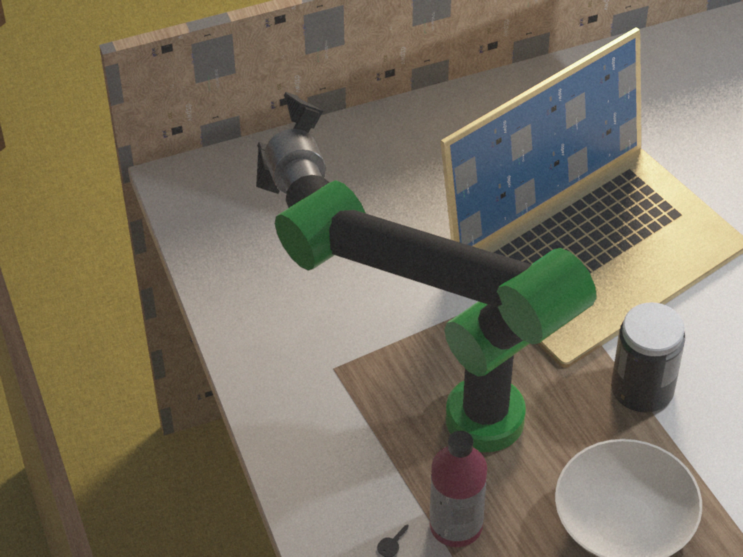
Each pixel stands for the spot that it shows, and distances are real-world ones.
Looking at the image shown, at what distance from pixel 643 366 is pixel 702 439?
0.142m

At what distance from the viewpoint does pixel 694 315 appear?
2.633m

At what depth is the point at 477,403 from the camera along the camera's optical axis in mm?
2447

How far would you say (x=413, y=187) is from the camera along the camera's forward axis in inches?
109.52

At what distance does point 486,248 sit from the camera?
8.835 ft

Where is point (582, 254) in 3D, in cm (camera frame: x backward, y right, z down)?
(-268.3, 29.4, -3.3)

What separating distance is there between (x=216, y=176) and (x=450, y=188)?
392mm

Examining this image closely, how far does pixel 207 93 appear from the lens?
275.4cm

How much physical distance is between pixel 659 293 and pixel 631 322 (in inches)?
8.05

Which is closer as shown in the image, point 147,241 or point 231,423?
point 231,423

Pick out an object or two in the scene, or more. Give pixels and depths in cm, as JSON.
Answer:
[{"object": "bowl", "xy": [628, 500], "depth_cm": 244.2}, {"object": "laptop", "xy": [583, 194], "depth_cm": 275.4}]

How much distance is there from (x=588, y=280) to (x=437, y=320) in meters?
0.467

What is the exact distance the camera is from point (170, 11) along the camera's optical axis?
401.7cm

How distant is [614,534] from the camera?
2.410m

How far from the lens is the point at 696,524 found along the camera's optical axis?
7.753 feet

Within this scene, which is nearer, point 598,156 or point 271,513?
point 271,513

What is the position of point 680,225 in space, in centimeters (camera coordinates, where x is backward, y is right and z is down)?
(-271.7, 43.7, -7.4)

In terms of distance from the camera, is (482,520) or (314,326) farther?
(314,326)
